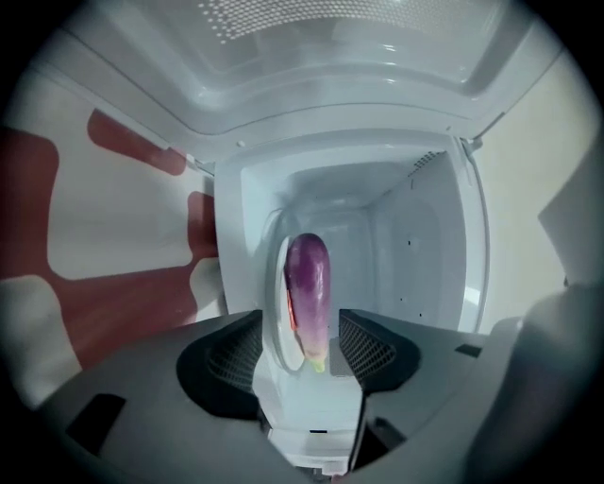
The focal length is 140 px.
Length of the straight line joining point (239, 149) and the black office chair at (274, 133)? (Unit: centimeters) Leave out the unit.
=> Black office chair not visible
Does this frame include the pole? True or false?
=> False
